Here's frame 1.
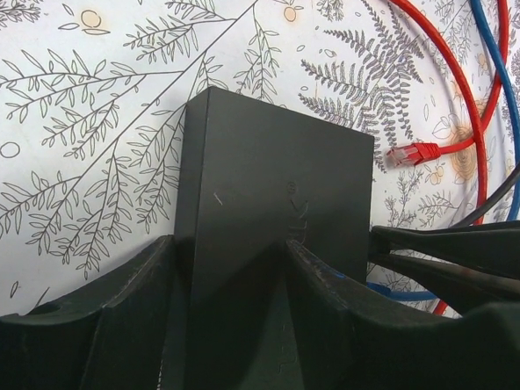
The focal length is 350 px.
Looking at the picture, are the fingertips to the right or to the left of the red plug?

Left.

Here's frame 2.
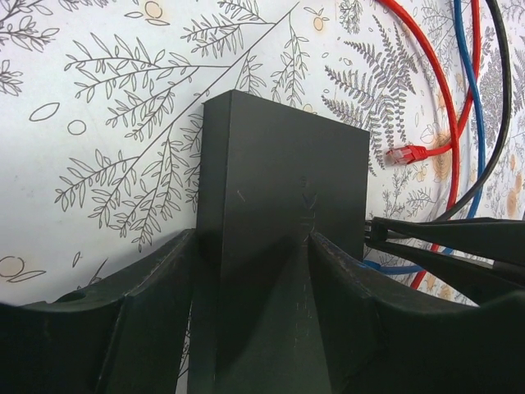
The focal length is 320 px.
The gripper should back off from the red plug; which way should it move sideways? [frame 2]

Left.

